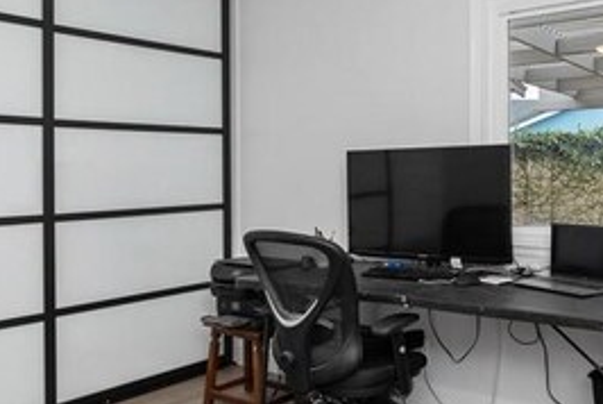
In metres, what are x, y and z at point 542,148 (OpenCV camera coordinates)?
(1.24, -0.27, 3.22)

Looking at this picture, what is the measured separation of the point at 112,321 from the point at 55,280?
0.42 metres

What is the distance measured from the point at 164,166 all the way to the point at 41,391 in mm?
1368

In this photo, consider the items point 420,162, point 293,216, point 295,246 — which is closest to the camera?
point 295,246

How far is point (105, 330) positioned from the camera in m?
3.84

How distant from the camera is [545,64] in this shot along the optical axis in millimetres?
3243

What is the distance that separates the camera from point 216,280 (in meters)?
3.65

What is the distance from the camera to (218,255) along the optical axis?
14.6ft

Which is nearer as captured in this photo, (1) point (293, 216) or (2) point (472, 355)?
(2) point (472, 355)

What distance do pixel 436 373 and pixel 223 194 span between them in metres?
1.85

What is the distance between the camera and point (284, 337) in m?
2.74

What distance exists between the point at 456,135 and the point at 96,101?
77.9 inches

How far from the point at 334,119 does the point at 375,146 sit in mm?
349

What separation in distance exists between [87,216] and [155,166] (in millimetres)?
518

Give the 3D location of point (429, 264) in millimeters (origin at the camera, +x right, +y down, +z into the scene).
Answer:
(639, 301, 3195)

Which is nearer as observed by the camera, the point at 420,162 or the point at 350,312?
the point at 350,312

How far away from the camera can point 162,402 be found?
3.87 m

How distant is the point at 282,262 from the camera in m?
2.67

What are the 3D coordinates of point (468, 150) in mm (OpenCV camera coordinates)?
(775, -238, 2953)

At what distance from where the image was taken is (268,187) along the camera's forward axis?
14.1ft

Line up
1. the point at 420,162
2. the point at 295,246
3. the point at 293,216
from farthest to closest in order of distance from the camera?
the point at 293,216 → the point at 420,162 → the point at 295,246

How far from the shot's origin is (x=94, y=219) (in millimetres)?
3786

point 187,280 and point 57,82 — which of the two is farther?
point 187,280
